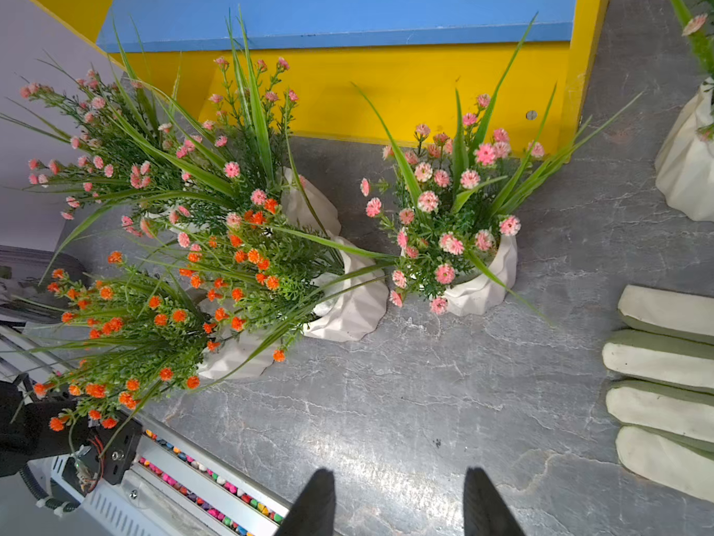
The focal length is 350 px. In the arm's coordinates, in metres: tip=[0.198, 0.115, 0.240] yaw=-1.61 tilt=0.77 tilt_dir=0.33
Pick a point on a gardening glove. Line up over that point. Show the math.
Gardening glove: pixel (711, 360)
Going straight down, the gripper lands at: (484, 419)
Gap right in the picture ≈ 0.163 m
Gap up in the picture ≈ 0.043 m
Picture right, in the arm's axes = (cos(yaw), sin(yaw)) = (cos(-1.61), sin(-1.61)) = (-0.039, -0.999)
Picture up, in the arm's axes = (-sin(yaw), cos(yaw)) = (0.999, -0.039)
Move = gap right * picture right + gap up * picture up = 0.163 * (-0.039, -0.999) + 0.043 * (0.999, -0.039) = (0.037, -0.165) m
Goal = tip + move = (0.198, 0.115) + (0.037, -0.165) = (0.235, -0.050) m
Length of the move = sqrt(0.037^2 + (-0.165)^2) = 0.169 m
Lined up already (within 0.02 m)? 0.169 >= 0.02, so no
